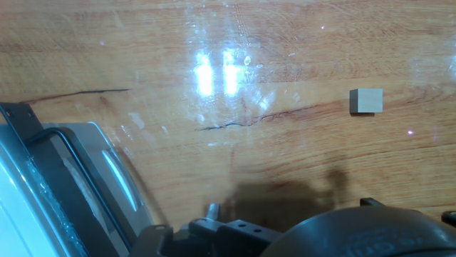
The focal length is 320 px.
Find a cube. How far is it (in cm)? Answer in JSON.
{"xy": [365, 101], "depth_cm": 39.8}
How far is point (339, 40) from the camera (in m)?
0.423
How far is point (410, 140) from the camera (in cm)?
42.7
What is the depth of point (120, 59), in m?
0.425
